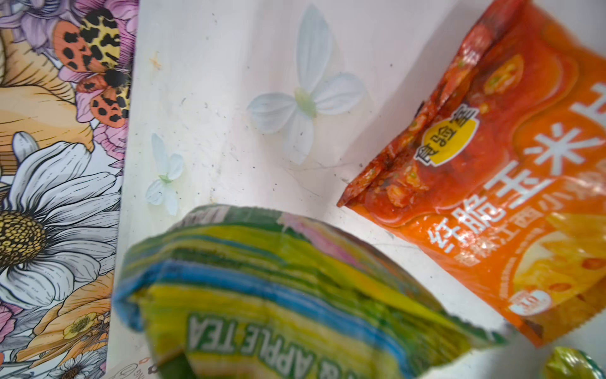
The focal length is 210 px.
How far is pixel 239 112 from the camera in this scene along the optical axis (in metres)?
0.228

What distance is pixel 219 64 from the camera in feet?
0.763

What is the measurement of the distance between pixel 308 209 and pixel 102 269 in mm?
537

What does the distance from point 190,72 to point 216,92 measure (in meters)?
0.050

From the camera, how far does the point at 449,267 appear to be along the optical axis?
0.428 ft

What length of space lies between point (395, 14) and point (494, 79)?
8.7 centimetres

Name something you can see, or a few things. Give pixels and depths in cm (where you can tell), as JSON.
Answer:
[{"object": "yellow-green packet", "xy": [278, 294]}, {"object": "orange chip packet", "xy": [508, 196], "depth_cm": 9.8}]

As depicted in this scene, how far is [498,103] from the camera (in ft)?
0.323

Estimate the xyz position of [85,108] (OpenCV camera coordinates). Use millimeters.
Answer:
(-323, -133, 324)

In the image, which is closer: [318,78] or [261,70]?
[318,78]

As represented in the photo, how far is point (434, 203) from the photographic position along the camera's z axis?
118mm

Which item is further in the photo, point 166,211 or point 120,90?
point 120,90

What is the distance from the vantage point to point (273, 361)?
60 millimetres

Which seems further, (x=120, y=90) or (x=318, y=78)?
(x=120, y=90)

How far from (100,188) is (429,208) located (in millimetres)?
517

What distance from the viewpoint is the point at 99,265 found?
46.1 centimetres

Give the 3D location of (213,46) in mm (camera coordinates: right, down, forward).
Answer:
(-93, -159, 234)

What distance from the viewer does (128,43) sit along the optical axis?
329mm
